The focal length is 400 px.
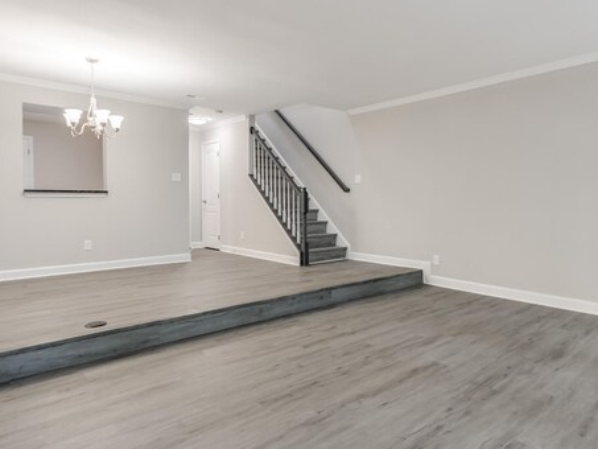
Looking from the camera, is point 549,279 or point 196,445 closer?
point 196,445

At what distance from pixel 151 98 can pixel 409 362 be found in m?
5.07

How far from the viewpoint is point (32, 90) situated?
16.8ft

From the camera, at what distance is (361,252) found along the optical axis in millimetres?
6422

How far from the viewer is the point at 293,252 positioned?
6.29 meters

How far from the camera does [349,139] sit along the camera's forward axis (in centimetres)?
649

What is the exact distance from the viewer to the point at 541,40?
11.4 ft

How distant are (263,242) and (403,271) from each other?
2544 millimetres

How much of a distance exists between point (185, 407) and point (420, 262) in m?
4.00

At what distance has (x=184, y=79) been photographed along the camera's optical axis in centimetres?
487

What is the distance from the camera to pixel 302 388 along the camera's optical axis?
2.54m

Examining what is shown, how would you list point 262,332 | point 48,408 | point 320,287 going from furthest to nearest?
point 320,287 → point 262,332 → point 48,408

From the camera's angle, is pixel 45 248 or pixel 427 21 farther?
pixel 45 248

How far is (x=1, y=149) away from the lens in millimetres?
4935

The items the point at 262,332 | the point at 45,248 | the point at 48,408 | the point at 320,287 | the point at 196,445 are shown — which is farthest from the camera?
the point at 45,248

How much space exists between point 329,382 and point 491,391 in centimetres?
102

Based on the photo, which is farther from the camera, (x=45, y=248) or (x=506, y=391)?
(x=45, y=248)

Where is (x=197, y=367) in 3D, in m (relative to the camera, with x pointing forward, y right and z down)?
(2.91, -0.72, 1.02)

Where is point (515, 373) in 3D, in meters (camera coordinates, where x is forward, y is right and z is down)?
(2.71, 1.50, 1.03)

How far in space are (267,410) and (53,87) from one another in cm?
501

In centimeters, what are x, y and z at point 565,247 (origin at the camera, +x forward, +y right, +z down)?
(416, 287, 25)

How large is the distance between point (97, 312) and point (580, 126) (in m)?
5.03

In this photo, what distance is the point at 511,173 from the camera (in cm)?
456
